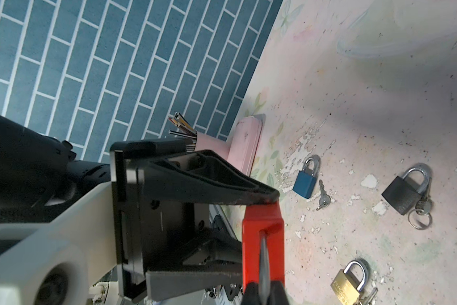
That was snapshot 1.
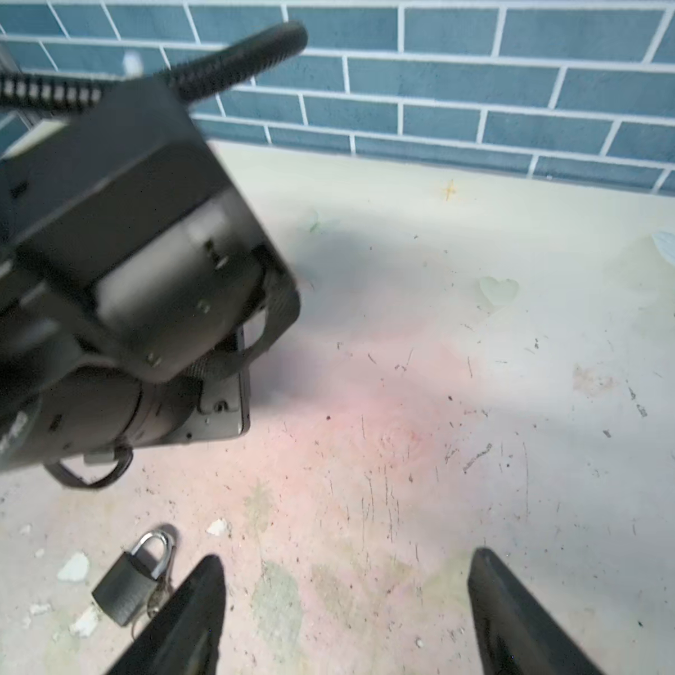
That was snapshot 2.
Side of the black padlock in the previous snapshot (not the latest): right.
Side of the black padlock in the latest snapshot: left.
